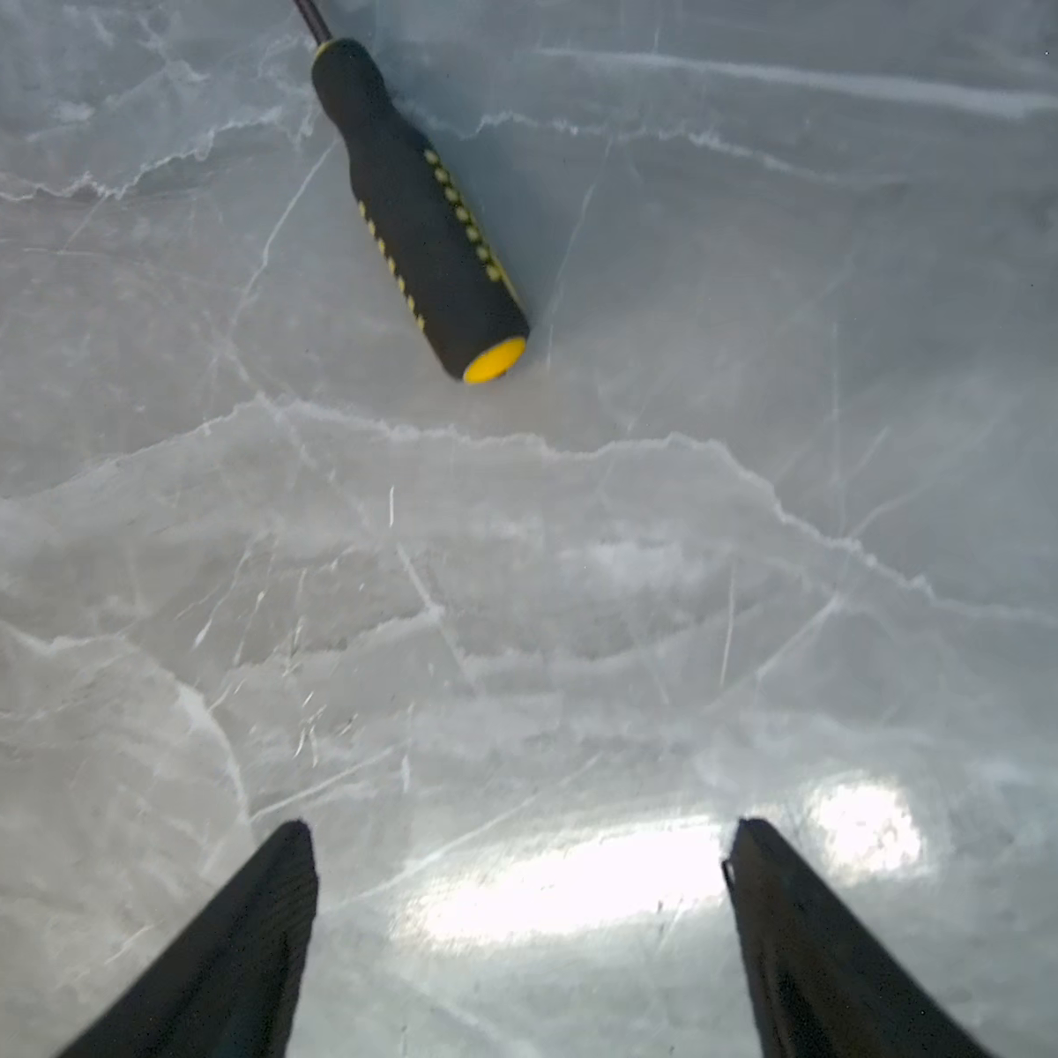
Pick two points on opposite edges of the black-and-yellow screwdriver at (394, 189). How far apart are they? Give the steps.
True size ≈ 2.5 cm
Endpoints: (359, 207), (444, 164)
Size in the image = sqrt((444 - 359)^2 + (207 - 164)^2) = 95 px
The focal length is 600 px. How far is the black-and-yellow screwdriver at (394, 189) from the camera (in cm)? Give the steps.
Distance = focal length * true size / size in the image = 600 * 2.5 / 95 = 15.8 cm
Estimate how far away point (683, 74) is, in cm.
15.7
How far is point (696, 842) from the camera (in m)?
0.18
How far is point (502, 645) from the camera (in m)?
0.19
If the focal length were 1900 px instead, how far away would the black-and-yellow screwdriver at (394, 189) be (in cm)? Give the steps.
Distance = focal length * true size / size in the image = 1900 * 2.5 / 95 = 50.0 cm
